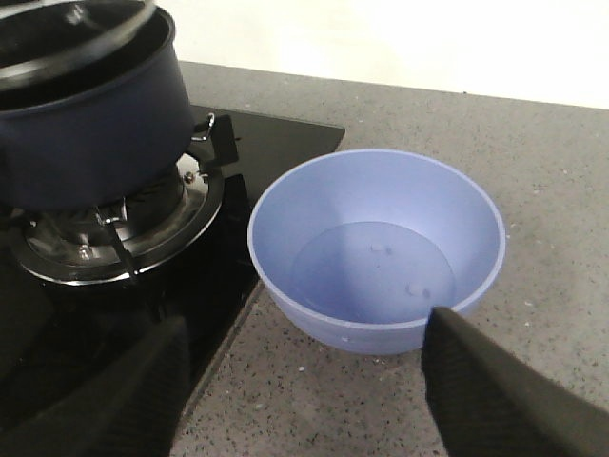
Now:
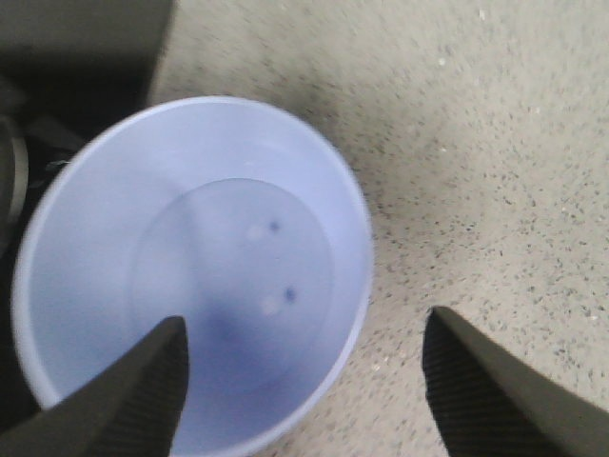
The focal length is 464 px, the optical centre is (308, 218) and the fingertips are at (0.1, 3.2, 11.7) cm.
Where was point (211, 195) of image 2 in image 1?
[361, 228]
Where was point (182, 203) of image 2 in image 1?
[339, 229]
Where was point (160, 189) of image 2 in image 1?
[329, 215]
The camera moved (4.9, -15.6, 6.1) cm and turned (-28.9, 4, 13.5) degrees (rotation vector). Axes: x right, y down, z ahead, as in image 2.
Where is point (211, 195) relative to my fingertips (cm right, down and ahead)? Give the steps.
Same point in image 1: (361, 228)
Lens distortion: small
Corrected for the turn = (361, 228) rotated by (28.9, -4, -13.5) degrees = (303, -33)
Disparity in y = -33 − 195 = -228 px
Pixels from centre = -33 − 218 = -251 px
Depth = (focal length × move down − pixels from centre × move ahead) / disparity = (464 × (-15.6) − (-251) × 6.1) / (-228) = (-7238.4 − (-1531.1)) / (-228) = -5707.3 / (-228) = 25.0 cm
Right of the camera = (x − centre x) × depth / focal length = (211 − 308) × 25.0 / 464 = -5.2 cm
Down from the camera = (y − centre y) × depth / focal length = (195 − 218) × 25.0 / 464 = -1.2 cm
From the fingertips = (right, down, depth) − fingertips = (-5.2, -1.2, 25.0) − (0.1, 3.2, 11.7) = (-5.3, -4.4, 13.3) cm
If I closed now, would that point be between the fingertips? no
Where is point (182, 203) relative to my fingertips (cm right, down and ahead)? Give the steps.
Same point in image 1: (339, 229)
Lens distortion: small
Corrected for the turn = (339, 229) rotated by (28.9, -4, -13.5) degrees = (280, -26)
Disparity in y = -26 − 203 = -229 px
Pixels from centre = -26 − 218 = -244 px
Depth = (focal length × move down − pixels from centre × move ahead) / disparity = (464 × (-15.6) − (-244) × 6.1) / (-229) = (-7238.4 − (-1488.4)) / (-229) = -5750 / (-229) = 25.1 cm
Right of the camera = (x − centre x) × depth / focal length = (182 − 308) × 25.1 / 464 = -6.8 cm
Down from the camera = (y − centre y) × depth / focal length = (203 − 218) × 25.1 / 464 = -0.8 cm
From the fingertips = (right, down, depth) − fingertips = (-6.8, -0.8, 25.1) − (0.1, 3.2, 11.7) = (-6.9, -4.0, 13.4) cm
If I closed now, would that point be between the fingertips? no
